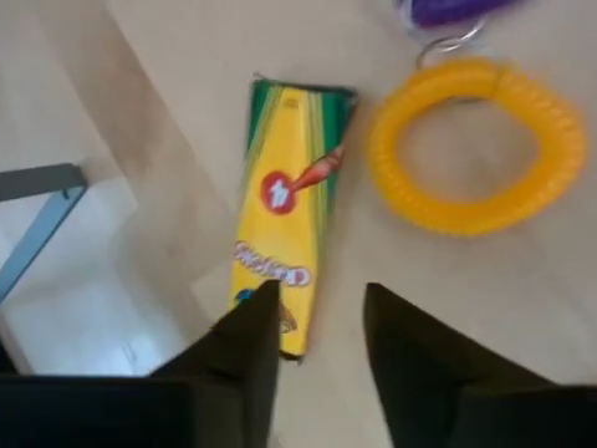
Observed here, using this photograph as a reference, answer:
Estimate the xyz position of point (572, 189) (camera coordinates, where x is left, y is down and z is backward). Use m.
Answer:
(-0.075, -0.009, -0.113)

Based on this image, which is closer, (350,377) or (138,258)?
(350,377)

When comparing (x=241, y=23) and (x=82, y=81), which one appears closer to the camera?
(x=241, y=23)

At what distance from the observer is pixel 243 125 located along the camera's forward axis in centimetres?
16.4

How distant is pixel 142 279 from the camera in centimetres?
21.7

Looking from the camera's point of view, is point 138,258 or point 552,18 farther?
point 138,258

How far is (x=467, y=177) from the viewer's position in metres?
0.126

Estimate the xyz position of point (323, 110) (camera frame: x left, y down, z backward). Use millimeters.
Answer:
(-8, -38, -134)

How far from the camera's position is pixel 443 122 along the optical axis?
125 millimetres

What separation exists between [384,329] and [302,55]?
0.103m

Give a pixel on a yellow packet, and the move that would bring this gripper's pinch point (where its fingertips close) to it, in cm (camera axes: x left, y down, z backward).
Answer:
(281, 243), offset (1.2, -1.3, -4.2)

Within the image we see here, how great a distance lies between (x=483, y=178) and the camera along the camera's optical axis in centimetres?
12.4

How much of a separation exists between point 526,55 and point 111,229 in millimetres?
208

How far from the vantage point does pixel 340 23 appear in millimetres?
137

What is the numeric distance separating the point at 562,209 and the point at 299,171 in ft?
0.262

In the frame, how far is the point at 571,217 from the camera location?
4.49 inches

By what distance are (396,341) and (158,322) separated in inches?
6.66

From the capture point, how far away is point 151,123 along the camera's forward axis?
0.626ft
